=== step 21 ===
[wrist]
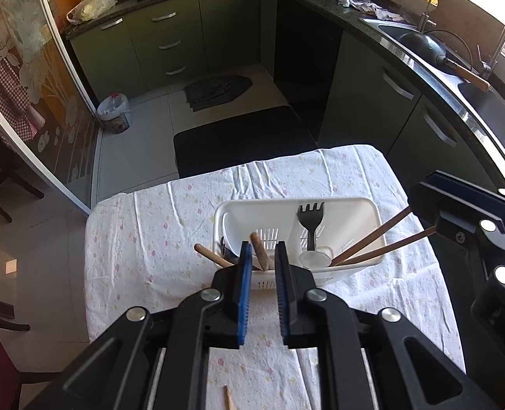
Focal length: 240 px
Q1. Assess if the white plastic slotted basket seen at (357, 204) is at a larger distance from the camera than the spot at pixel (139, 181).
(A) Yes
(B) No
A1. (B)

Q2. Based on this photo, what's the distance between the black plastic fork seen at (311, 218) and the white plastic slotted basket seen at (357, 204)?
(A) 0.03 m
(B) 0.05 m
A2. (B)

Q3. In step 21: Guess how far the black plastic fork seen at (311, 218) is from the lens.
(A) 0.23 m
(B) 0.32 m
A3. (A)

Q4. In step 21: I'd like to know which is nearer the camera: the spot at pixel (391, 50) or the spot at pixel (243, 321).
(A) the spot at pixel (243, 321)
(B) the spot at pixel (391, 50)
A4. (A)

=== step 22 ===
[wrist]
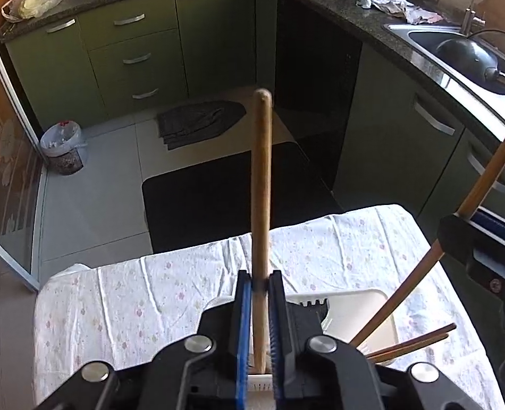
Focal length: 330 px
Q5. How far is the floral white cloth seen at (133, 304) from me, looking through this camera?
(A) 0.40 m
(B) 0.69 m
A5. (A)

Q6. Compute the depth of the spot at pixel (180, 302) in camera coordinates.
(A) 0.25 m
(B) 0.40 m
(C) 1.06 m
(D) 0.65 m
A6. (B)

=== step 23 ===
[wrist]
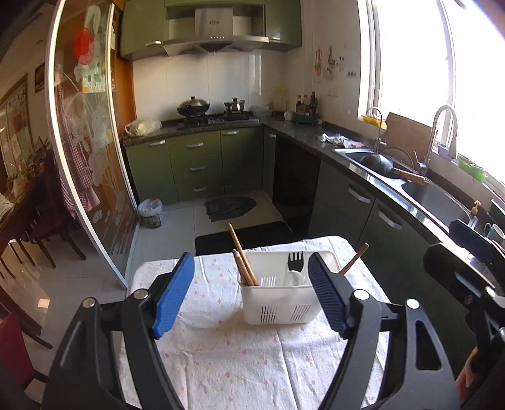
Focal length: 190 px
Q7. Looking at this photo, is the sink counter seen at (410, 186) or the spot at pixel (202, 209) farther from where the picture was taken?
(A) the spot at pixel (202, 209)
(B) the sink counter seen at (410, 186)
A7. (A)

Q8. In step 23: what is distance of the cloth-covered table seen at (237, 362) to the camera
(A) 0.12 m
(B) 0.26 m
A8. (B)

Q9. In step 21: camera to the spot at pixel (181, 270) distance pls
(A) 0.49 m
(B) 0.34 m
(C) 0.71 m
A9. (B)

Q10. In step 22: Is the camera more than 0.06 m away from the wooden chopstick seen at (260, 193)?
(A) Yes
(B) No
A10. (A)

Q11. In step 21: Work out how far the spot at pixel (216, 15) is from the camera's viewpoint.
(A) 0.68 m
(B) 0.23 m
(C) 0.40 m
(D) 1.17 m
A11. (D)

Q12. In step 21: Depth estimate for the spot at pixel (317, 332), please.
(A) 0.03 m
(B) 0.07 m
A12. (B)

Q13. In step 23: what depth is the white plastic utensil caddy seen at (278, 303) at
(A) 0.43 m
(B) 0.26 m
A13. (B)

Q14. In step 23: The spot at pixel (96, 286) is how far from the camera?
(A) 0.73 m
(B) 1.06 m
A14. (B)

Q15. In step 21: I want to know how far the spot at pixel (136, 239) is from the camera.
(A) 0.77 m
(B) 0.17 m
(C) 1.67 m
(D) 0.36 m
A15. (D)

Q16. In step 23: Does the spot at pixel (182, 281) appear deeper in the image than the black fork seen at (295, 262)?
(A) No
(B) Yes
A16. (A)

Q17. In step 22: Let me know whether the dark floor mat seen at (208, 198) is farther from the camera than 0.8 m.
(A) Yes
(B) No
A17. (A)

